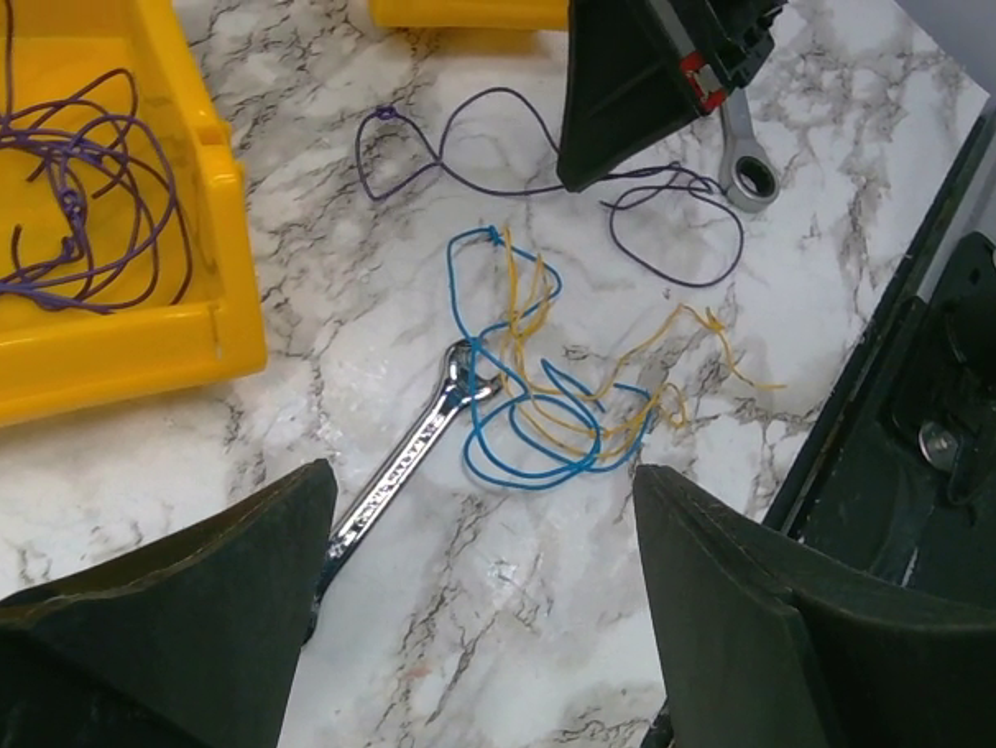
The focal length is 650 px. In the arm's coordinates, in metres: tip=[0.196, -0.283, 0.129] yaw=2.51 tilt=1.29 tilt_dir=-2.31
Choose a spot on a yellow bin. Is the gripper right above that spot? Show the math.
Yellow bin: at (68, 360)
Spot straight below the gripper: (399, 558)
Error right in the picture ≈ -0.111 m
Error up in the picture ≈ 0.045 m
Picture right, in the arm's axes = (cos(yaw), sin(yaw)) = (cos(2.51), sin(2.51)) = (-0.807, 0.590)
Picture up, in the arm's axes = (-sin(yaw), cos(yaw)) = (-0.590, -0.807)
Move = error right · picture right + error up · picture up = -0.111 · (-0.807, 0.590) + 0.045 · (-0.590, -0.807) = (0.063, -0.102) m
New position = tip + move = (0.196, -0.283) + (0.063, -0.102) = (0.259, -0.385) m
Distance to move = √(0.063² + (-0.102)²) = 0.120 m
Lined up (within 0.02 m)? 0.120 ≥ 0.02, so no
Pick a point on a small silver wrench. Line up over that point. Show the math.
Small silver wrench: at (451, 398)
Spot straight below the gripper: (399, 558)
Error right in the picture ≈ 0.017 m
Error up in the picture ≈ 0.067 m
Picture right, in the arm's axes = (cos(yaw), sin(yaw)) = (cos(2.51), sin(2.51)) = (-0.807, 0.590)
Picture up, in the arm's axes = (-sin(yaw), cos(yaw)) = (-0.590, -0.807)
Move = error right · picture right + error up · picture up = 0.017 · (-0.807, 0.590) + 0.067 · (-0.590, -0.807) = (-0.053, -0.044) m
New position = tip + move = (0.196, -0.283) + (-0.053, -0.044) = (0.143, -0.327) m
Distance to move = √((-0.053)² + (-0.044)²) = 0.069 m
Lined up to begin with (within 0.02 m)? 0.069 ≥ 0.02, so no
